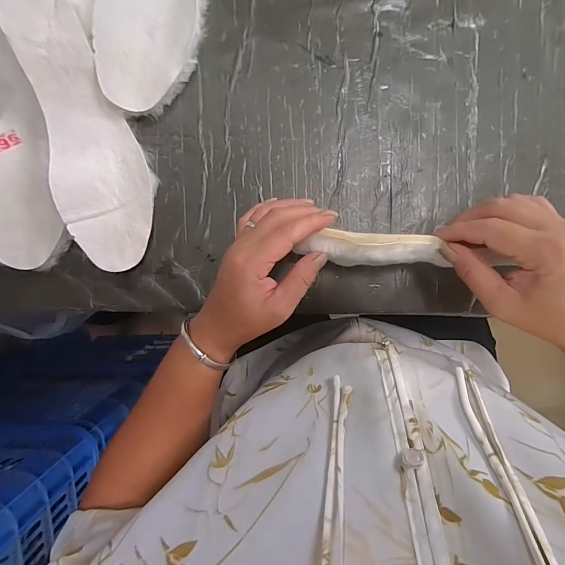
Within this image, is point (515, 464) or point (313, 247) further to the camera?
point (313, 247)

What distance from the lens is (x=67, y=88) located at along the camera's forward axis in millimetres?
339

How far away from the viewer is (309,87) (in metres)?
0.345

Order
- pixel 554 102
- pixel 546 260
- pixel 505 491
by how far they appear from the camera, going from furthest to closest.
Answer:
pixel 554 102 > pixel 546 260 > pixel 505 491

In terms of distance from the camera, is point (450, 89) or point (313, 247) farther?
point (450, 89)

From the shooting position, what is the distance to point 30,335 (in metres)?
0.554

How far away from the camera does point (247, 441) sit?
235mm

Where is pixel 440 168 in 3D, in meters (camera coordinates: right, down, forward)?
(0.162, -0.116, 0.332)

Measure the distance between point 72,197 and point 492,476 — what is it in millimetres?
417

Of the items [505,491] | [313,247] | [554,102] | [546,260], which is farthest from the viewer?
[554,102]

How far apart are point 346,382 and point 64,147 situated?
1.136 feet

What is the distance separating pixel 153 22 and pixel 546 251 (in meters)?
0.401

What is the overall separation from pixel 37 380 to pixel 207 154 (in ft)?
3.209

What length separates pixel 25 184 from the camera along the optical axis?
1.207 ft

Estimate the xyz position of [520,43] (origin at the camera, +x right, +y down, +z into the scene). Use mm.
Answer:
(229, -230, 307)

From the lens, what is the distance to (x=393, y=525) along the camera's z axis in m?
0.194

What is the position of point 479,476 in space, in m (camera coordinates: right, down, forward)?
(0.113, 0.110, 0.190)

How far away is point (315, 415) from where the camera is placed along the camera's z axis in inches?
9.60

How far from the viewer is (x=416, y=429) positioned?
21.8cm

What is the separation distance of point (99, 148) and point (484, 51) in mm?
394

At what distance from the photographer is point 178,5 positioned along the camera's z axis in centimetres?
33.6

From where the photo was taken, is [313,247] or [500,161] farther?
[500,161]

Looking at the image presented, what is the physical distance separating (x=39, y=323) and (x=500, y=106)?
2.290 feet
